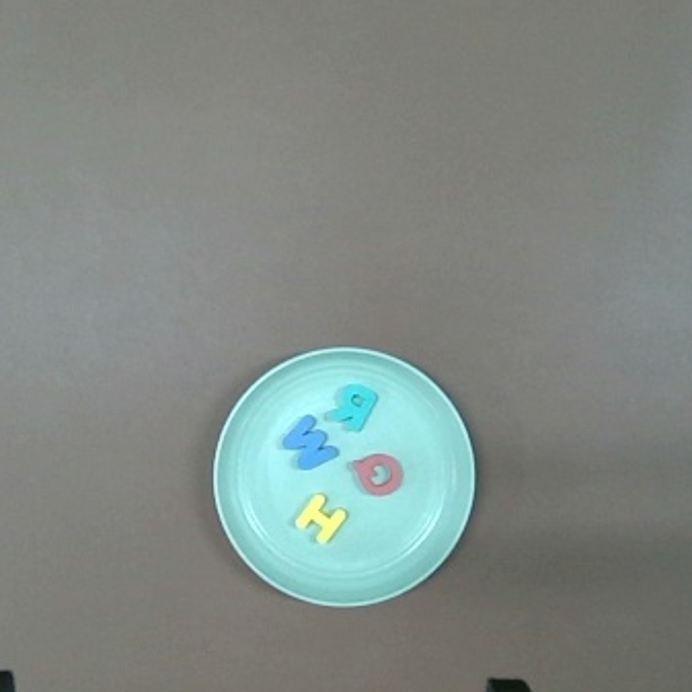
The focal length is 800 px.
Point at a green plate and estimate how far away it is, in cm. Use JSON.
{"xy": [407, 502], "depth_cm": 63.0}
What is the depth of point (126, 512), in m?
0.643
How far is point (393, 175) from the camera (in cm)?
62.1
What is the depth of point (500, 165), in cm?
62.0
